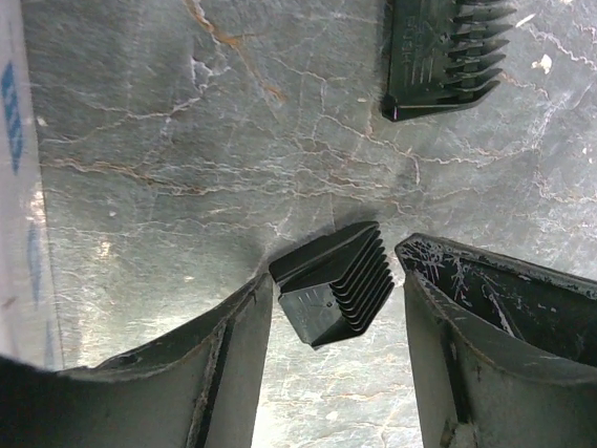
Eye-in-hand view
Q: If one arm comes in from the left edge of the photo and another from the right, which arm is farther from the white cardboard box @ (28,323), left or right?
Options: left | right
A: right
Q: Which of the image's two halves, right or left, should you print if you want the part of the white cardboard box @ (28,323) in the print?
Options: left | right
A: left
